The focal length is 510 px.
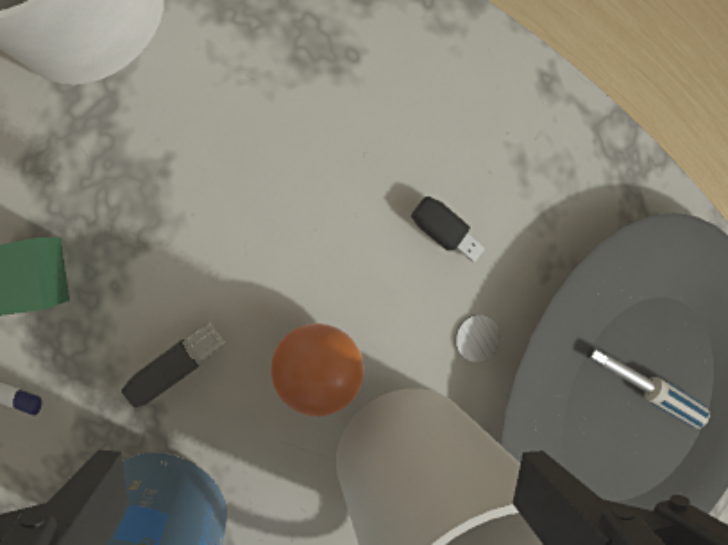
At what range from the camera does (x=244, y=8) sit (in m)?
0.21

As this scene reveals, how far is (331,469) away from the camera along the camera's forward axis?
238 millimetres

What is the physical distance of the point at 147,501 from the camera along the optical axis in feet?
0.56

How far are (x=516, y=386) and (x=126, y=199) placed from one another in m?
0.20

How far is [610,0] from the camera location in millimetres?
1154

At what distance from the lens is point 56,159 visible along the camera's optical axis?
0.663ft

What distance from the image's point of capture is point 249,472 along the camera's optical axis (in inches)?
9.06

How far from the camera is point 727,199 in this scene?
1272 mm

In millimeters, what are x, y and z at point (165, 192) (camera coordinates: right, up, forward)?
(-88, 37, 214)

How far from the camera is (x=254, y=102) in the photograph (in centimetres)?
21.9

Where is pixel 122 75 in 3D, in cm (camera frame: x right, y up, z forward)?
(-10.9, 9.4, 20.5)

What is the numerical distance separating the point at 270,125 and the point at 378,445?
14.6 cm
